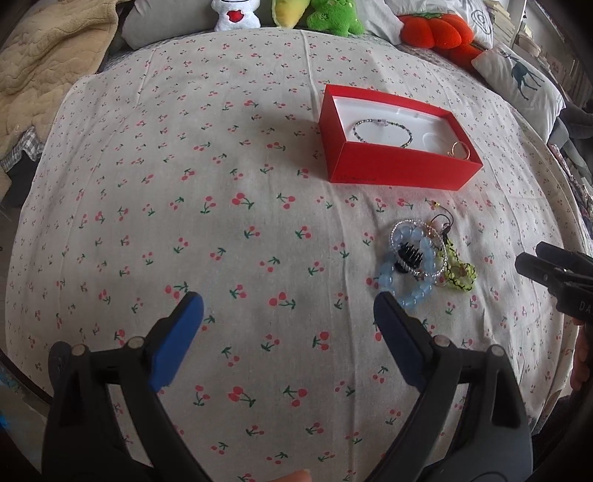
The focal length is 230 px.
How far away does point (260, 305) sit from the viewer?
0.16 metres

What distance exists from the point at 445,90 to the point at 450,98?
2.3 centimetres

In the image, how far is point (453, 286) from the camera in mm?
167

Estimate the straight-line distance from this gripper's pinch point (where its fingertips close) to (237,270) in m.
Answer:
0.05

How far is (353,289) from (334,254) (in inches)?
1.24

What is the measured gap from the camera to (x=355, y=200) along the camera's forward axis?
20.4 centimetres

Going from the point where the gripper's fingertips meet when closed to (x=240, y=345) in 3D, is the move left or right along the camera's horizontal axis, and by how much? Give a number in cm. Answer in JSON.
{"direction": "left", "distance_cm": 3.1}

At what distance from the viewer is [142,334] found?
13.6cm

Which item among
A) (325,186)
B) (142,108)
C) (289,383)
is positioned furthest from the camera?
(142,108)

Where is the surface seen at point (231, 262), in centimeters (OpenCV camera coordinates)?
(-4.1, 2.2, 16.7)

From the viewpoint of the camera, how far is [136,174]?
200mm

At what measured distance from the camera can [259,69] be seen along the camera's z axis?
294mm

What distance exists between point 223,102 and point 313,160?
14.7 centimetres

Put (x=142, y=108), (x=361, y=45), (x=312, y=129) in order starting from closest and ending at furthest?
(x=312, y=129)
(x=142, y=108)
(x=361, y=45)

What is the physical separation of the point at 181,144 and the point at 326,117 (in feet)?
0.53

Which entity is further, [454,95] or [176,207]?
[454,95]

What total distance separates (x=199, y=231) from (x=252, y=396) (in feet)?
0.43

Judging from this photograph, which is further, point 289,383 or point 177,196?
point 177,196

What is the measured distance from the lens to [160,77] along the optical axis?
0.933 feet

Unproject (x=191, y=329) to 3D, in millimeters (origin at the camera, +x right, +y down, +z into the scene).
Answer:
(-43, 43, 90)

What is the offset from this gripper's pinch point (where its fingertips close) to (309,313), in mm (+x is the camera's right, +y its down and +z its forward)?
(17, 22, 25)

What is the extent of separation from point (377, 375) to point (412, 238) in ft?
0.41

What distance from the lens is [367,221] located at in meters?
0.20

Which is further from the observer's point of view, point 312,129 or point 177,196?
point 312,129

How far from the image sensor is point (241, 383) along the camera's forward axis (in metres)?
0.13

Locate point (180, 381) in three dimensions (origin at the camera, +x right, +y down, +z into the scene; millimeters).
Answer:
(-75, 105, 123)

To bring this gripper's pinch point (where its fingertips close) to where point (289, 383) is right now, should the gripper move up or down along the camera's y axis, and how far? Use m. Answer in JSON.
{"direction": "down", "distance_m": 0.066}
